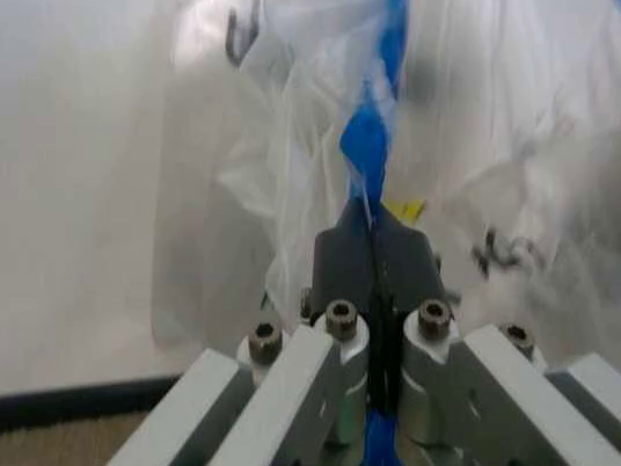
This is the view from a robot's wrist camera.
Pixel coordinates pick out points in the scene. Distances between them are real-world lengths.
Can you estimate how far pixel [92, 244] is from pixel [129, 152]?

96mm

With pixel [129, 152] as zero, what's the depth of pixel [133, 314]?

103mm

What's the camera depth reading for pixel [399, 238]?

115mm

Could you figure out which of pixel [349, 332] and pixel [67, 402] is farther away?

pixel [67, 402]

Determine whether pixel [92, 244] or pixel [205, 92] is closer to the camera.

pixel [205, 92]

In the actual world, pixel [205, 92] is how far from pixel [67, 402]?

399mm

How far off is pixel [133, 314] from pixel [349, 332]?

457mm

